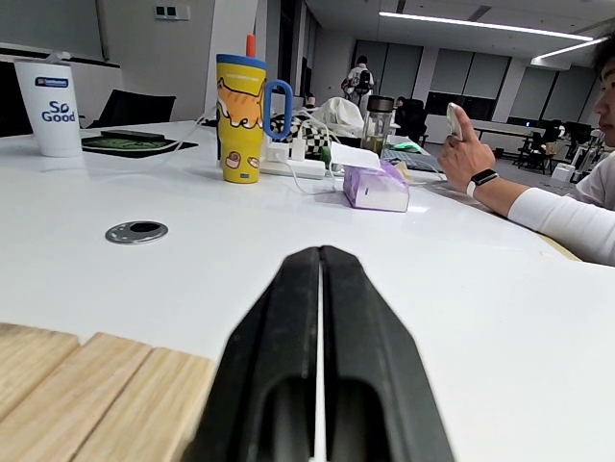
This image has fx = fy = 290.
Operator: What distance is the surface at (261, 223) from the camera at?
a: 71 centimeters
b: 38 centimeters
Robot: b: 38 centimeters
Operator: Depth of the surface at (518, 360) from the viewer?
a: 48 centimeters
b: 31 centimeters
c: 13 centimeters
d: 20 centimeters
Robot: d: 20 centimeters
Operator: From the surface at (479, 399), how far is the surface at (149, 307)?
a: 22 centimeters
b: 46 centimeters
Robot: a: 22 centimeters
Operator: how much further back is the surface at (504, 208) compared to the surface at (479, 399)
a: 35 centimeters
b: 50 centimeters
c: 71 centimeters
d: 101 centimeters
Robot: a: 35 centimeters
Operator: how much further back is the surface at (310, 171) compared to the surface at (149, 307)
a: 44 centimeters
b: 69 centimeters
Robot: a: 44 centimeters
